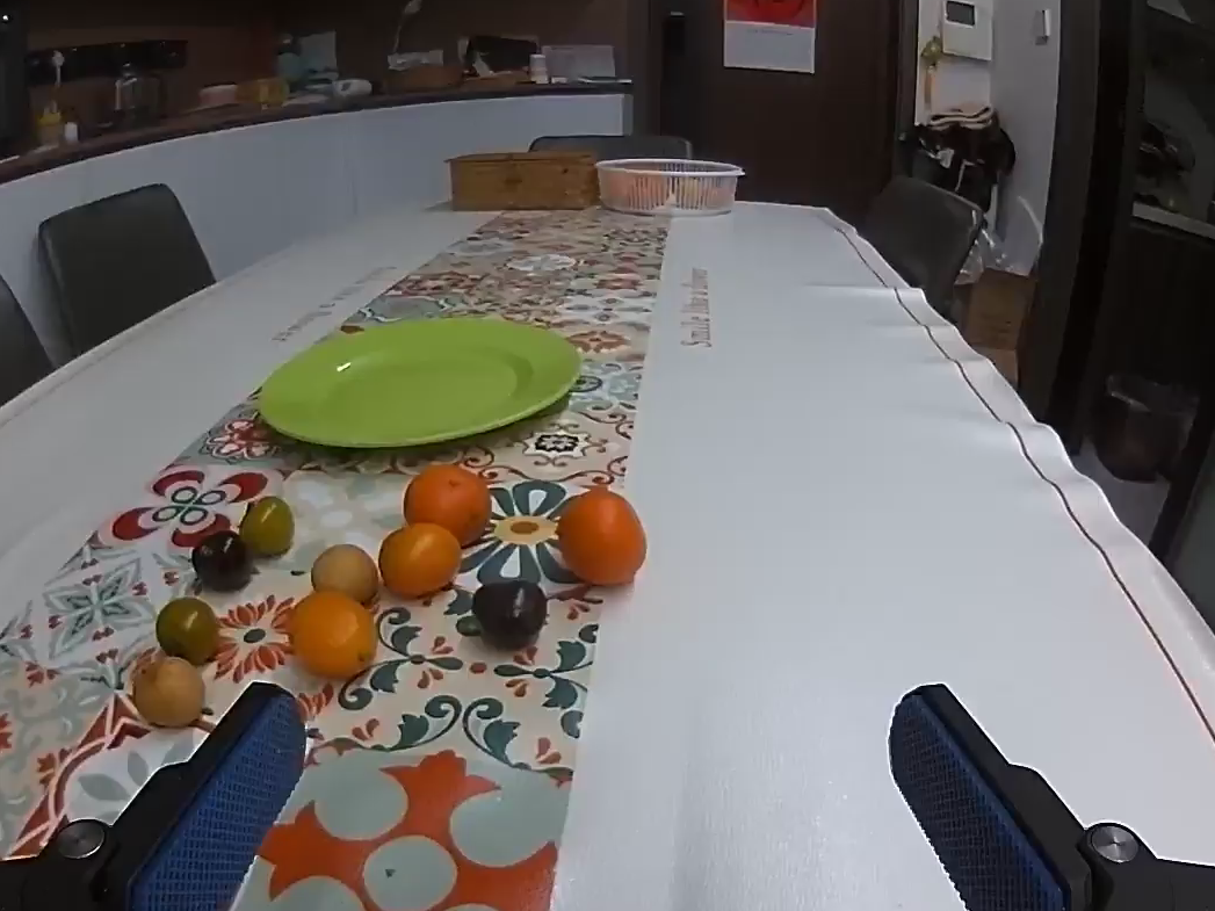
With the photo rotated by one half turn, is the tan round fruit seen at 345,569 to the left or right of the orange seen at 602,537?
right
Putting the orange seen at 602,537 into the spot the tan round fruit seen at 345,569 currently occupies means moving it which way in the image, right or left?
left
